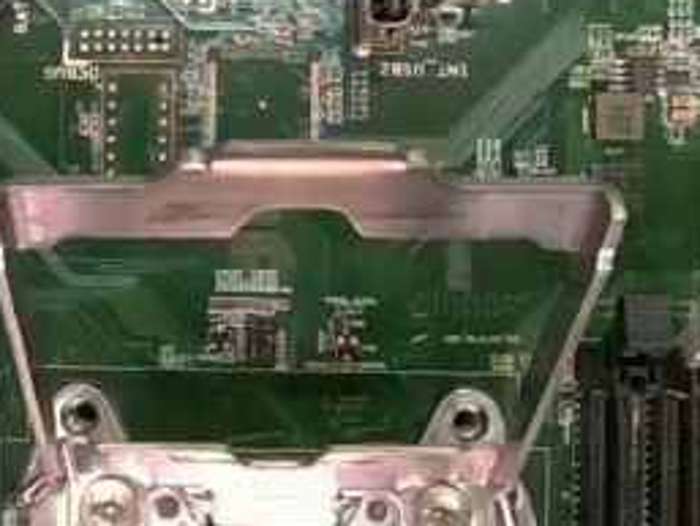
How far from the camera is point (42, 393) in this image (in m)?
0.152

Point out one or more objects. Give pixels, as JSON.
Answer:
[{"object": "cpu cover", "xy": [298, 194]}]

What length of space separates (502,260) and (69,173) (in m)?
0.064

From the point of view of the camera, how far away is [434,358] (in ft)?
0.524

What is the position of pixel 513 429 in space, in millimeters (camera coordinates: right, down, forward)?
(23, 24, 159)

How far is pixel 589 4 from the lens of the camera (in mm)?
165

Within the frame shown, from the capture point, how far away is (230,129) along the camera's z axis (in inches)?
6.21

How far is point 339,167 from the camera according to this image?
4.08 inches

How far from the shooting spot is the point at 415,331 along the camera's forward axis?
15.9 centimetres

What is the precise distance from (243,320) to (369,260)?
0.066 feet

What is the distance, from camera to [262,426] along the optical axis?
15.6cm

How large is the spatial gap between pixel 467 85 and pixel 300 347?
4.5 cm

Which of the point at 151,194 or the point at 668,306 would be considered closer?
the point at 151,194

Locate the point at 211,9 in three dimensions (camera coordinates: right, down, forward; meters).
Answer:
(-0.020, -0.037, 0.158)

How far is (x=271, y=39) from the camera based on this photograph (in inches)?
6.26

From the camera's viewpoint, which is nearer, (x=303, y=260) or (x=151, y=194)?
(x=151, y=194)

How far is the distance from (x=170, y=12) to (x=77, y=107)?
0.020m
